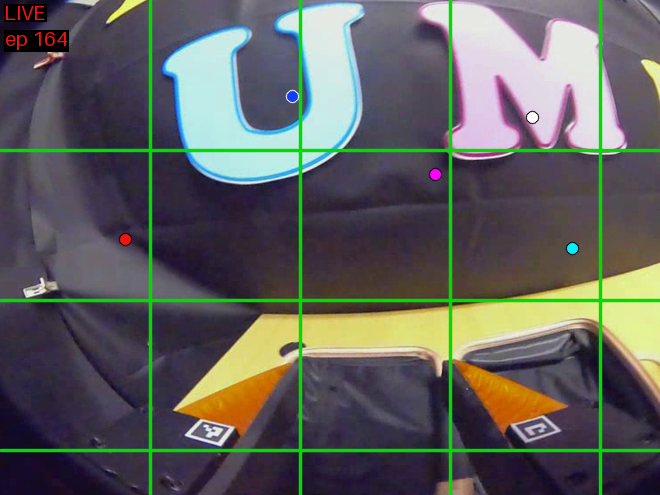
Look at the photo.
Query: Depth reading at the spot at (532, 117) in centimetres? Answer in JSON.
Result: {"estimate_cm": 27.7}
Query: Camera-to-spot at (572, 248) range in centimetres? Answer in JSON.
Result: {"estimate_cm": 36.5}
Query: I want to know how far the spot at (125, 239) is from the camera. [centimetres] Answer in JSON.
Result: {"estimate_cm": 50.2}
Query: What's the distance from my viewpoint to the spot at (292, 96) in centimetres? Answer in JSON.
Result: {"estimate_cm": 32.7}
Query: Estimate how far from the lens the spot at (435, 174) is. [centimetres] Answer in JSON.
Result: {"estimate_cm": 35.9}
